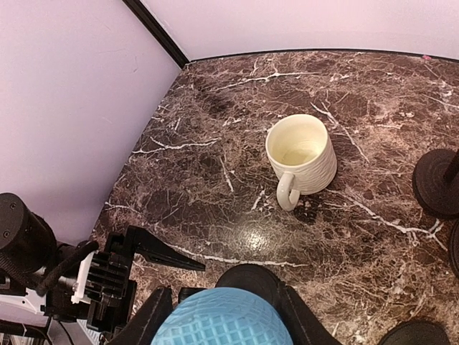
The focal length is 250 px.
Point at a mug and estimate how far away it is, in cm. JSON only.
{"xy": [305, 169], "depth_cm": 31.1}
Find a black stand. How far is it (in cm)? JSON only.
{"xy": [435, 180], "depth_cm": 25.6}
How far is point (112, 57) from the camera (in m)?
0.60
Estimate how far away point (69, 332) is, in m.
0.47
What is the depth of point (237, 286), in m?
0.34
